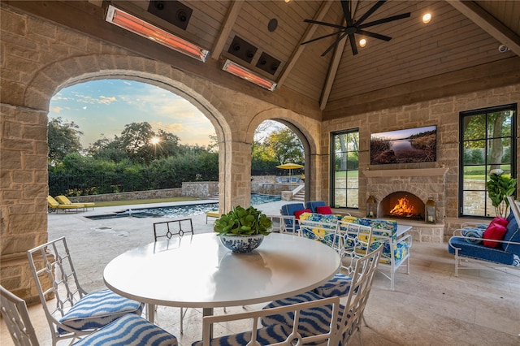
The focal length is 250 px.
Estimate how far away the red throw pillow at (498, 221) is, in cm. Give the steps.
Endpoints: (490, 221), (508, 222)
Physical span ≈ 23.9 cm
Span in the image = sqrt((508 - 490)^2 + (222 - 221)^2) = 18 px
Depth = focal length * physical span / span in the image = 250 * 23.9 / 18 = 331.9 cm
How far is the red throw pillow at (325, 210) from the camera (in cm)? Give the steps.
Endpoints: (316, 210), (331, 210)
Physical span ≈ 34.1 cm
Span in the image = 331 - 316 = 15 px
Depth = focal length * physical span / span in the image = 250 * 34.1 / 15 = 568.3 cm
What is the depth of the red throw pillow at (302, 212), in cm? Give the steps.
Endpoints: (294, 216), (309, 209)
Physical span ≈ 33.9 cm
Span in the image = sqrt((309 - 294)^2 + (216 - 209)^2) = 17 px
Depth = focal length * physical span / span in the image = 250 * 33.9 / 17 = 498.5 cm
